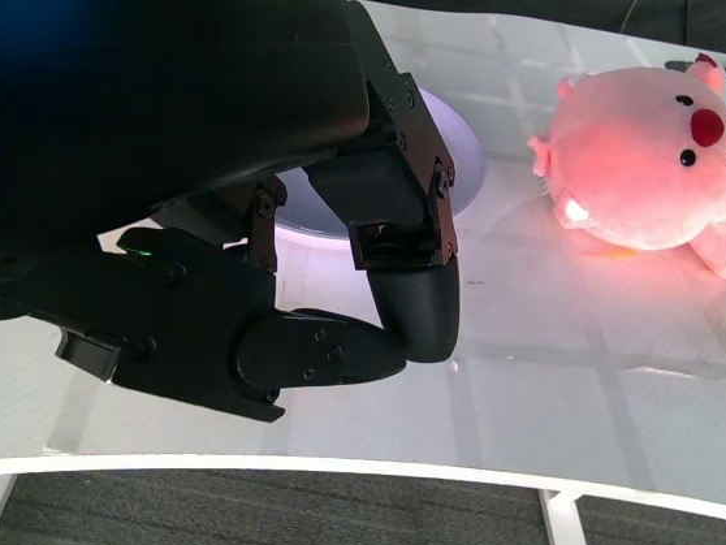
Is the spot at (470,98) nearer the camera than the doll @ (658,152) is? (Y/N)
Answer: N
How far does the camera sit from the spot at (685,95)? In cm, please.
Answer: 28.9
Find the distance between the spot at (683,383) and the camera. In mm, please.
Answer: 288
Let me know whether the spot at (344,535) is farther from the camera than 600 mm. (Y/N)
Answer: Y
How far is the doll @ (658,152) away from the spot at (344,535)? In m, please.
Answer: 0.813
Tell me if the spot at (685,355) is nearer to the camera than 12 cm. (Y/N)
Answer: N
